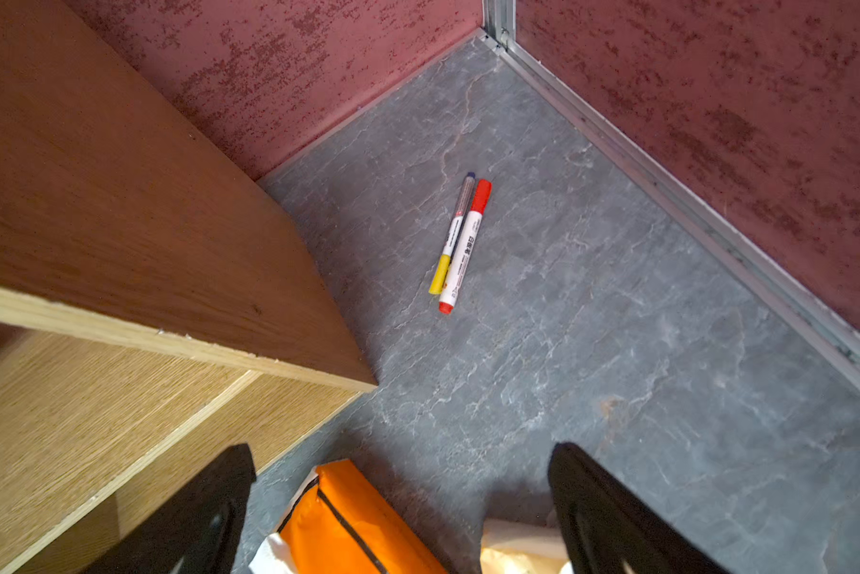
[request] Looking at the image, how far left or right of the fingertips is the orange-yellow pack, in cm? A rough figure will do. Don't use digits.
[reply] left: four centimetres
[request] What's the distance from my viewpoint to the orange-yellow pack, in cm? A rough figure will do. Don't use digits.
[reply] twenty-four centimetres
